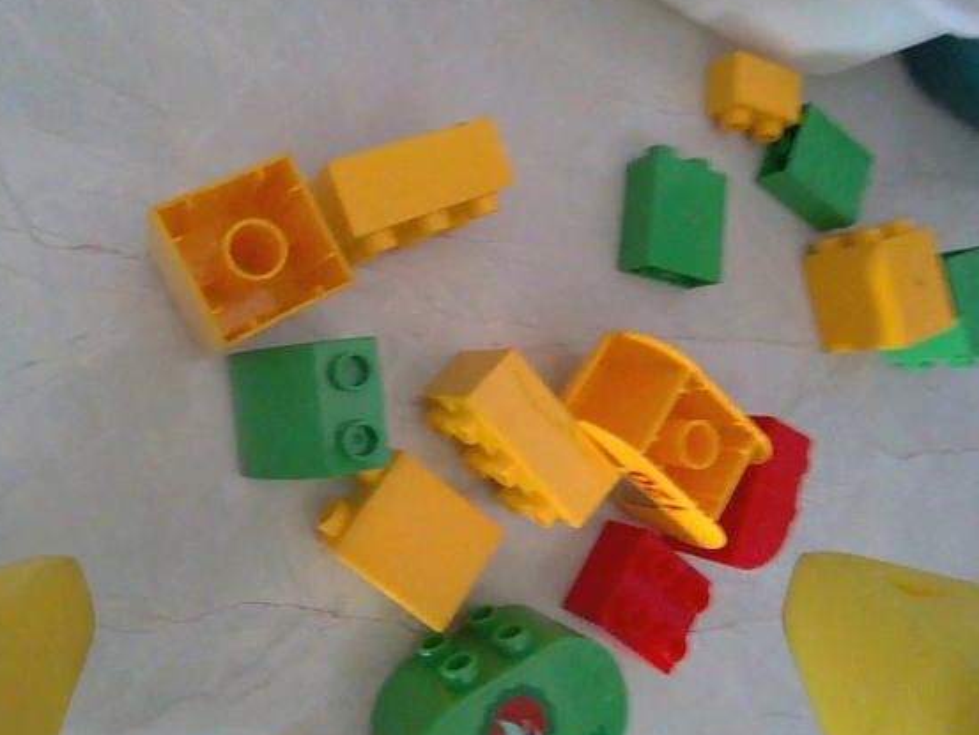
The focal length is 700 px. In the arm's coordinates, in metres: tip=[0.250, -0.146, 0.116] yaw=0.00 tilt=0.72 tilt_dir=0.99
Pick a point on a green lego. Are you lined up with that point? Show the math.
Green lego: at (308, 402)
Where the gripper would land if lowered straight down: (270, 510)
Gap right in the picture ≈ 0.002 m
Gap up in the picture ≈ 0.027 m
Picture right, in the arm's axes = (cos(yaw), sin(yaw)) = (cos(0.00), sin(0.00)) = (1.000, 0.000)
Picture up, in the arm's axes = (-sin(yaw), cos(yaw)) = (0.000, 1.000)
Move = gap right × picture right + gap up × picture up = 0.002 × (1.000, 0.000) + 0.027 × (0.000, 1.000) = (0.002, 0.027) m
New position = tip + move = (0.250, -0.146) + (0.002, 0.027) = (0.252, -0.119) m
Distance to move = √(0.002² + 0.027²) = 0.027 m
Lined up (within 0.02 m)? 0.027 ≥ 0.02, so no
